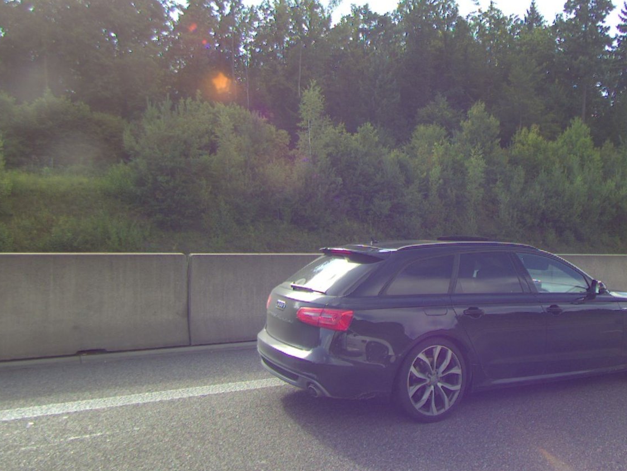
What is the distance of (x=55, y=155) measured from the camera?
119ft

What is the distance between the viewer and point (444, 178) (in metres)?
38.8

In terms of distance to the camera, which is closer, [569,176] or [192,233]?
[192,233]

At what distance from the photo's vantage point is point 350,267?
4167 mm

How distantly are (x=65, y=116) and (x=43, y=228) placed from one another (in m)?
12.1

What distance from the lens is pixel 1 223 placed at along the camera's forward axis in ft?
84.5

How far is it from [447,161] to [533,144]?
12050 mm

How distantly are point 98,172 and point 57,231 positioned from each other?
383 inches

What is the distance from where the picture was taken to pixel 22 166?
110 ft

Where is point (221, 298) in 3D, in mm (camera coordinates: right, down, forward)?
(-1250, 832, 7734)

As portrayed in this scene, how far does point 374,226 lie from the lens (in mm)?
34396

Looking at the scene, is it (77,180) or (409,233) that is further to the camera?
(409,233)

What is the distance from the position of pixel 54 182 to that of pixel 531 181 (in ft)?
105

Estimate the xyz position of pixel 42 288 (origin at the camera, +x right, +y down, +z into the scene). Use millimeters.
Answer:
(-3191, 600, 6928)

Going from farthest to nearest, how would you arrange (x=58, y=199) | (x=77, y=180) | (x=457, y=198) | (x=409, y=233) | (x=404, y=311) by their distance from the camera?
(x=457, y=198)
(x=409, y=233)
(x=77, y=180)
(x=58, y=199)
(x=404, y=311)

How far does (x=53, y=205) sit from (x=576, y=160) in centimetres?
4297

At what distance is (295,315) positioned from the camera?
4.23 m

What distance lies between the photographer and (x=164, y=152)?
2880cm

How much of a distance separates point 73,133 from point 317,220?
1668 centimetres

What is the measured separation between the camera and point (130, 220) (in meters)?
28.4

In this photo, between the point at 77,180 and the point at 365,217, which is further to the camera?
the point at 365,217

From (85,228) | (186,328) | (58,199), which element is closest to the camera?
(186,328)

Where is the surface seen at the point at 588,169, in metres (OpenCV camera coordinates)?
(24.05, -5.57, 45.83)
